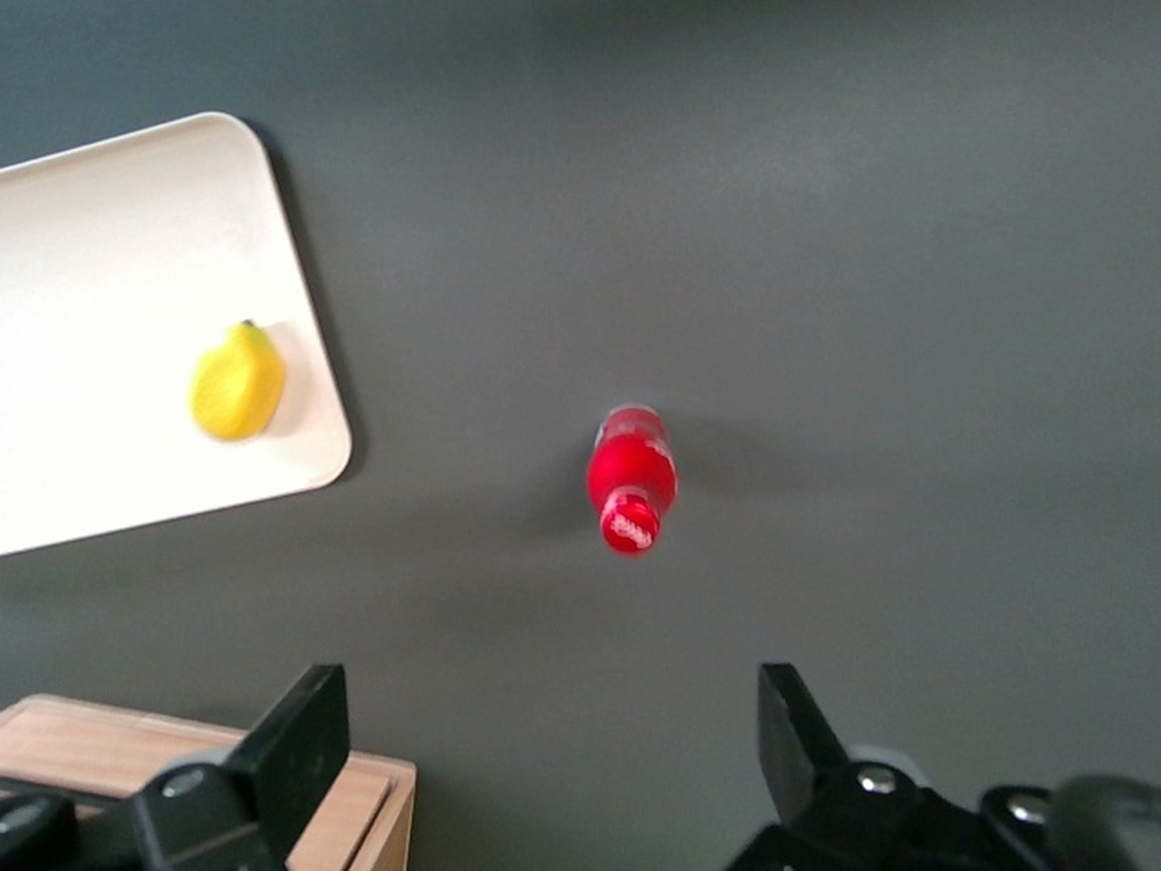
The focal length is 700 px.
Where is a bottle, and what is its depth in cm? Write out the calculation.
Position in the image: (630, 467)
Opposite edges: (586, 479), (675, 479)
Apparent size = 675 - 586 = 89 px
Real size ≈ 4.9 cm
Distance from the camera = focal length * real size / apparent size = 700 * 4.9 / 89 = 38.5 cm
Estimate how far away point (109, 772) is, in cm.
51.7
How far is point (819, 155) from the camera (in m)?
0.455
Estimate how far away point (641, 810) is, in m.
0.556
